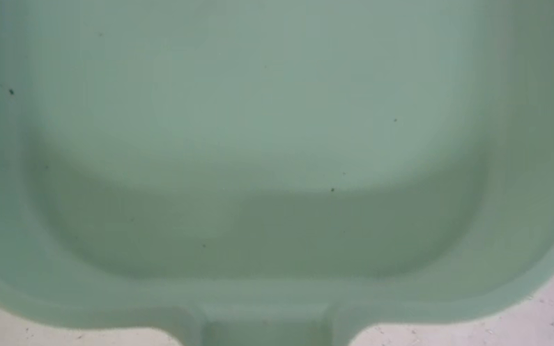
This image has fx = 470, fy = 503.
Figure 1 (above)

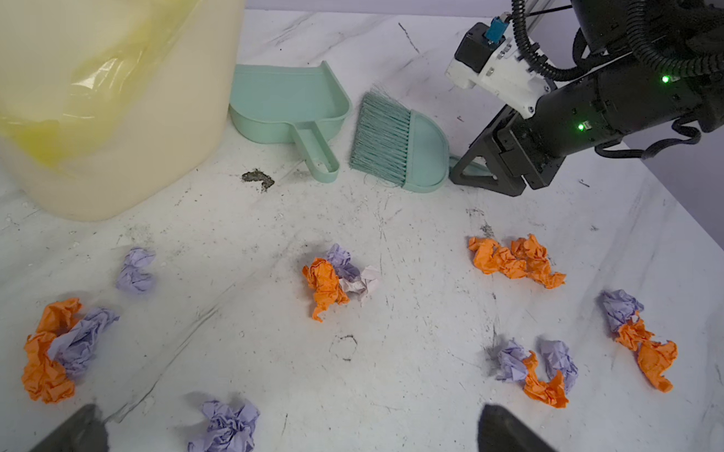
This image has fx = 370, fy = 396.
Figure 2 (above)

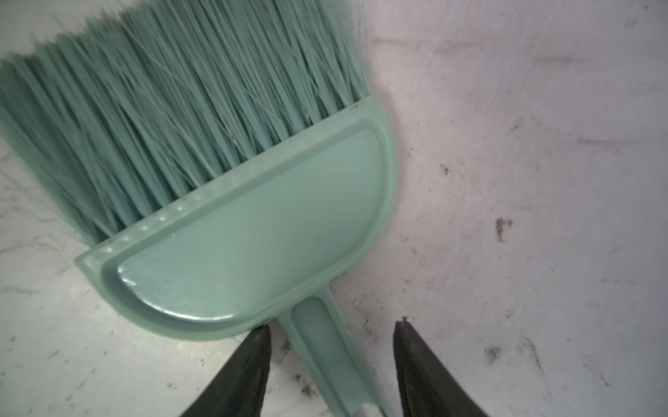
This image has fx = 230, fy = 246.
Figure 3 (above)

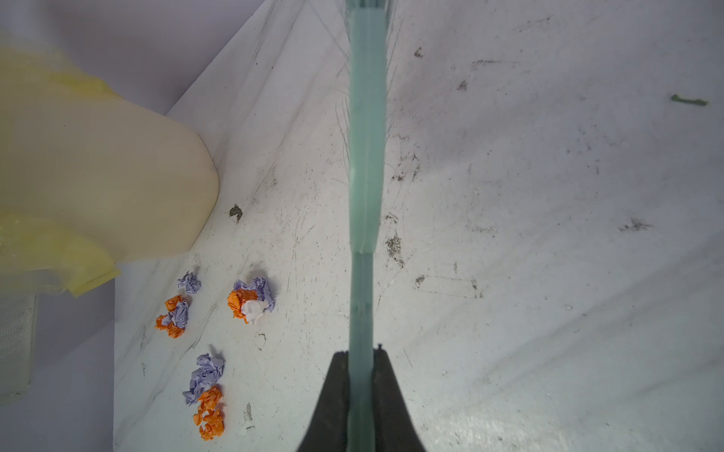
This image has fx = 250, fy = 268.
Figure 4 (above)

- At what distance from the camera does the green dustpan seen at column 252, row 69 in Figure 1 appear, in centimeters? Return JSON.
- {"estimate_cm": 12.8}
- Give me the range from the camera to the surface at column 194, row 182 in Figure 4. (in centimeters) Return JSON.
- {"estimate_cm": 36.8}
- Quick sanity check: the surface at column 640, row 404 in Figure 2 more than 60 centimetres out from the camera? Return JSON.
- {"estimate": false}
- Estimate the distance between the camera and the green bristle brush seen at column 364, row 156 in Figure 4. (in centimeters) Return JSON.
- {"estimate_cm": 7.9}
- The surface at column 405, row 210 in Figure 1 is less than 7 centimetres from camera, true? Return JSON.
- {"estimate": false}
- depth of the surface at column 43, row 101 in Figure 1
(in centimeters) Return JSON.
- {"estimate_cm": 12.7}
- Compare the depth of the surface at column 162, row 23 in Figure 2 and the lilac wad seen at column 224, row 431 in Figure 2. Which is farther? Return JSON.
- {"estimate": "lilac wad seen at column 224, row 431 in Figure 2"}
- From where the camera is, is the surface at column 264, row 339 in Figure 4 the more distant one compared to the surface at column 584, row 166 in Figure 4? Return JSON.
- {"estimate": true}
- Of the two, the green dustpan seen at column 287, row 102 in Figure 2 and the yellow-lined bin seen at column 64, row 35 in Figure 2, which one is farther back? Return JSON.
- {"estimate": "green dustpan"}
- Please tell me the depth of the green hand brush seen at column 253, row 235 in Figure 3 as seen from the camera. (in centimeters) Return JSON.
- {"estimate_cm": 8.9}
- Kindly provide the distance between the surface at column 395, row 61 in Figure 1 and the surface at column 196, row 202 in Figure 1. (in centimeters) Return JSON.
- {"estimate_cm": 6.3}
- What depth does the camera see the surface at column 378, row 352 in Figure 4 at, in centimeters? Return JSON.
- {"estimate_cm": 9.0}
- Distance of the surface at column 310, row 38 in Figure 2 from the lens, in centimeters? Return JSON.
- {"estimate_cm": 50.8}
